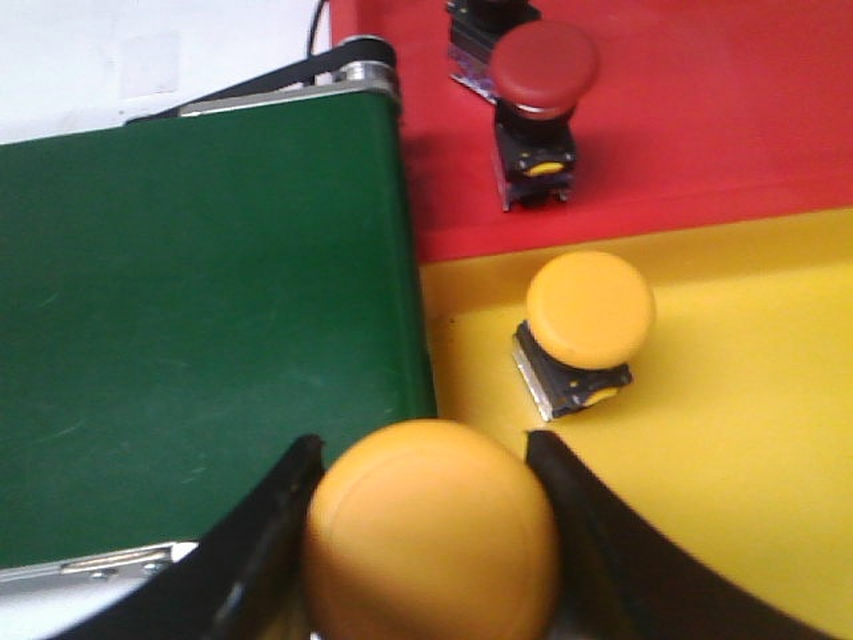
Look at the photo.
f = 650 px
the red plastic tray seen at (x=715, y=119) camera depth (cm)	31.0
the yellow tray seen at (x=727, y=440) or the yellow-capped button seen at (x=591, y=303) in front	yellow-capped button
the round red mushroom-capped button seen at (x=543, y=67) camera depth (cm)	23.0
